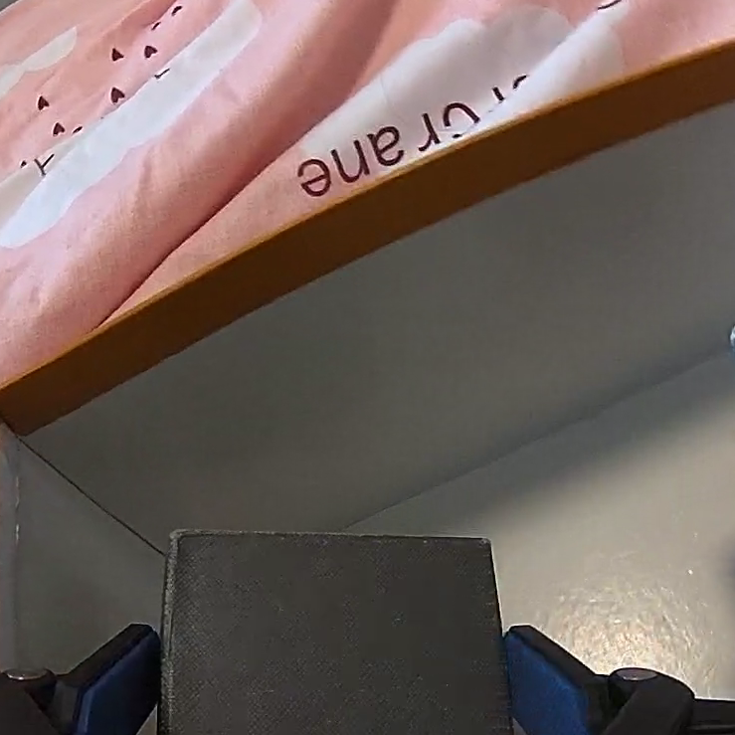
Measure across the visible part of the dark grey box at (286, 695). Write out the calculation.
Real span ≈ 6.4 cm
Edges: (159, 704), (506, 680)
Span in pixels = sqrt((506 - 159)^2 + (704 - 680)^2) = 348 px
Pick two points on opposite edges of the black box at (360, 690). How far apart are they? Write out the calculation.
Real span ≈ 6.4 cm
Edges: (160, 704), (506, 680)
Span in pixels = sqrt((506 - 160)^2 + (704 - 680)^2) = 347 px
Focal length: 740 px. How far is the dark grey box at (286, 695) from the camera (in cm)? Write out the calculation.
Distance = focal length * real span / span in pixels = 740 * 6.4 / 348 = 13.6 cm
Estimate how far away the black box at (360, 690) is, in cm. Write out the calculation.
Distance = focal length * real span / span in pixels = 740 * 6.4 / 347 = 13.6 cm
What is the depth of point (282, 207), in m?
0.30
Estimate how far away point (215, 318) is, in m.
0.16
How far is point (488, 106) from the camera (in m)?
0.29
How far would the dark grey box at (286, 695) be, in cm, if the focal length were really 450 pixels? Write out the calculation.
Distance = focal length * real span / span in pixels = 450 * 6.4 / 348 = 8.3 cm
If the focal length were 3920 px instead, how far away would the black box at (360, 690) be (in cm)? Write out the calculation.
Distance = focal length * real span / span in pixels = 3920 * 6.4 / 347 = 72.3 cm
